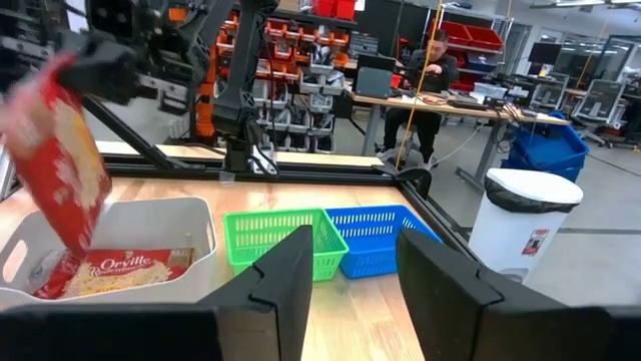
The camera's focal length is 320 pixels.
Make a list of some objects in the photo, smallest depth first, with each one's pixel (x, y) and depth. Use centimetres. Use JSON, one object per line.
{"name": "wooden desk", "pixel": [368, 319], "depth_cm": 39.7}
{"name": "white plastic bin", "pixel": [179, 222], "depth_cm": 43.6}
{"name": "green plastic basket", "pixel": [250, 235], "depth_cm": 47.8}
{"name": "blue plastic crate", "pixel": [370, 234], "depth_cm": 55.0}
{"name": "wooden desk", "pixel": [121, 147], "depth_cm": 72.0}
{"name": "white trash can", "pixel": [520, 214], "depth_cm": 154.0}
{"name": "blue plastic crate", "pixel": [571, 173], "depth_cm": 272.6}
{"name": "blue plastic crate", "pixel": [551, 146], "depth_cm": 277.1}
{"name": "computer monitor", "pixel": [541, 53], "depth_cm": 463.1}
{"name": "red storage bin", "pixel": [457, 33], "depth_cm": 473.2}
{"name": "red storage bin", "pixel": [486, 38], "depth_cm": 476.1}
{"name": "computer monitor", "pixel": [601, 99], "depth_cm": 480.1}
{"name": "computer monitor", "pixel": [546, 94], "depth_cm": 484.0}

